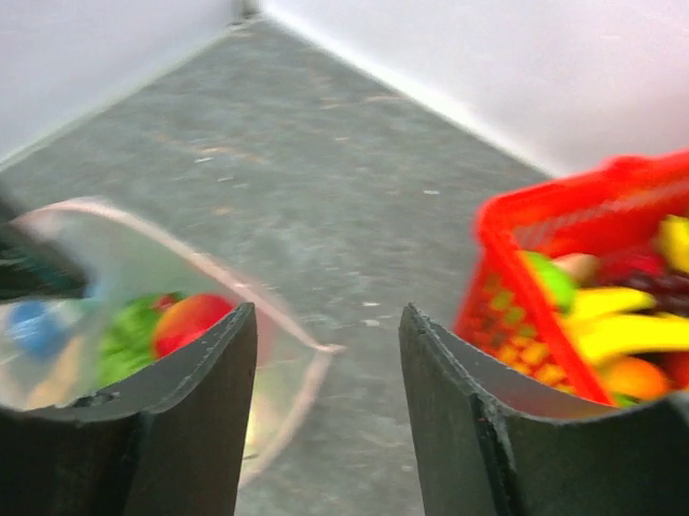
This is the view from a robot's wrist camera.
Prompt: What's the remaining forward stroke to the yellow banana @ (679, 240)?
Response: 0.213 metres

Prompt: left or right for the yellow banana @ (679, 240)
Response: right

